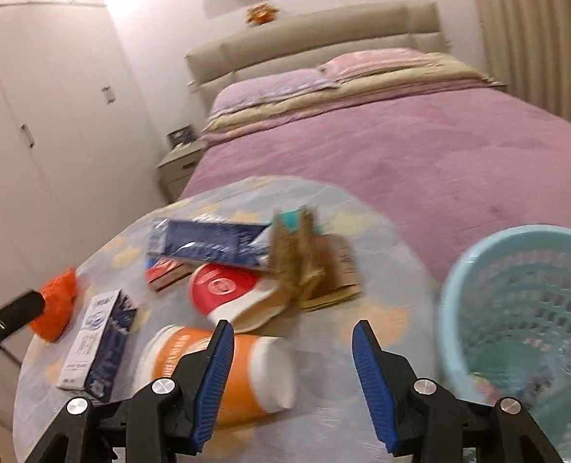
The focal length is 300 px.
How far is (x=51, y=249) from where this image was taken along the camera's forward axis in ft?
3.410

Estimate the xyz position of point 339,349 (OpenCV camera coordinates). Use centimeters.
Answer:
(3.9, 8.6, 20.8)

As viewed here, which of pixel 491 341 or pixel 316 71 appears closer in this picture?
pixel 491 341

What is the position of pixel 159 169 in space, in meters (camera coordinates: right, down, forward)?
(-0.944, -0.477, 2.115)

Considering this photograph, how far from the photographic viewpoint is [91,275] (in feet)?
1.374

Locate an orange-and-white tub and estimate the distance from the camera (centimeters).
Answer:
[242,377], 17.0 centimeters

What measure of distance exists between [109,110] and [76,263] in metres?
1.092

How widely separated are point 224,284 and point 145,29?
2.505m

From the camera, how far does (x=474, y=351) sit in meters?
0.313

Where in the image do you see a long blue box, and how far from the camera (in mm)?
[213,240], 251 mm

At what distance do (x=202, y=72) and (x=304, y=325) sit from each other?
2147mm

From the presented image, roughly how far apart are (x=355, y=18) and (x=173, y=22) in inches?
52.47

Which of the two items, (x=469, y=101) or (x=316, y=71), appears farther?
(x=316, y=71)

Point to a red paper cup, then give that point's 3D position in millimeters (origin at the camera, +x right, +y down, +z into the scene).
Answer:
(223, 289), at (-51, 46, 238)

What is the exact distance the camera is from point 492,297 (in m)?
0.288

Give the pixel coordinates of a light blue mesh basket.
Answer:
(556, 345)

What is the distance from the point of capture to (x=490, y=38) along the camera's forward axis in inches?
63.87

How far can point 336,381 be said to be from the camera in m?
0.188

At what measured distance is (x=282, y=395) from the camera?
18.1 cm

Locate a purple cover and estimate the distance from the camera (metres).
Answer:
(443, 149), 0.813 metres

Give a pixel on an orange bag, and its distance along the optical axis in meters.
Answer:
(56, 306), 0.325 meters

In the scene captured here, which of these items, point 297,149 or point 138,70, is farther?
point 138,70

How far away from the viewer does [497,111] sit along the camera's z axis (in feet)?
3.290
